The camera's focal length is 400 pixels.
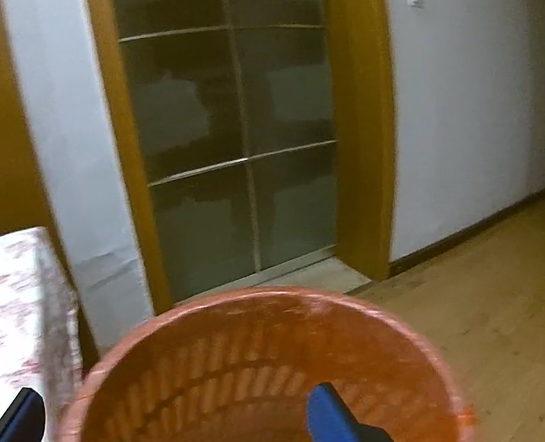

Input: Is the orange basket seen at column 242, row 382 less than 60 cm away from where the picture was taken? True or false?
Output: True
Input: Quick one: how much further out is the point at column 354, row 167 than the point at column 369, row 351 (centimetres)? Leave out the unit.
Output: 132.8
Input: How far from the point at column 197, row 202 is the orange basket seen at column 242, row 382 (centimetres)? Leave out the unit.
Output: 114.1
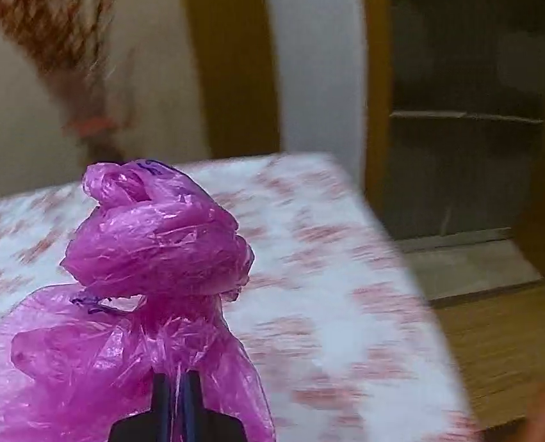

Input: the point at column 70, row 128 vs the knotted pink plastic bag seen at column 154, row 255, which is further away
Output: point at column 70, row 128
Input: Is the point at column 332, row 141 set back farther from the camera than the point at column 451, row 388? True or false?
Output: True
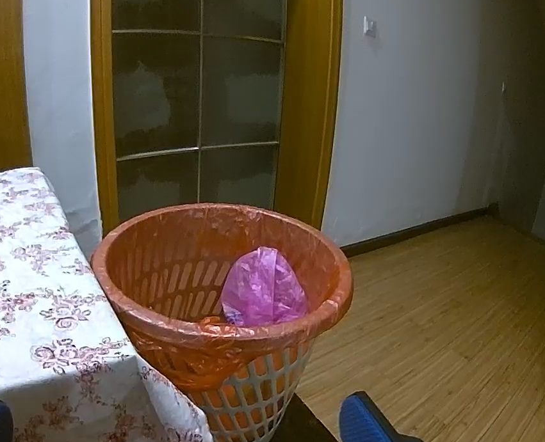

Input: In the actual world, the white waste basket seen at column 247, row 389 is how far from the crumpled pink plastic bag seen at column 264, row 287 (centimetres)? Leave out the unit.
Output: 16.4
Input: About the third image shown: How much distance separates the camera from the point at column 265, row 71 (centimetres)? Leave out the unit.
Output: 177.5
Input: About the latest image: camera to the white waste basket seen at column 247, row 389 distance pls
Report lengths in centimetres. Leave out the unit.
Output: 36.3
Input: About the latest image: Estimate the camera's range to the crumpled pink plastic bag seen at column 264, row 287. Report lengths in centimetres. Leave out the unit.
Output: 50.7
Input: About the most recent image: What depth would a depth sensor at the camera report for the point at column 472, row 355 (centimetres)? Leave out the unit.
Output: 151.5
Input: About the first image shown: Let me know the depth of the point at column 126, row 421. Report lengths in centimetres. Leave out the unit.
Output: 27.1
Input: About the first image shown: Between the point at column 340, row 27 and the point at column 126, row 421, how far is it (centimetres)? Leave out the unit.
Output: 156.9
